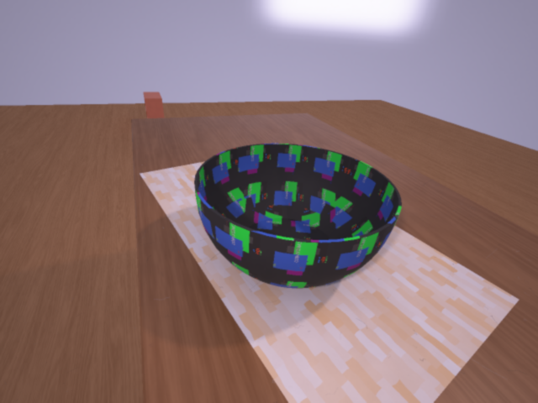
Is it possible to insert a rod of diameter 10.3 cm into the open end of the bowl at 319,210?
yes
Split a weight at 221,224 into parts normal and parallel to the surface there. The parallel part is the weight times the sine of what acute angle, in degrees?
89°
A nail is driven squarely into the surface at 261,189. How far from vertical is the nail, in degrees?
61°
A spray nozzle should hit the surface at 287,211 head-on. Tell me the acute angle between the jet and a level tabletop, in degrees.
46°
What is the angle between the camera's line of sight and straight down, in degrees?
59°
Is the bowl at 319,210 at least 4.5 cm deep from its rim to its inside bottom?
yes
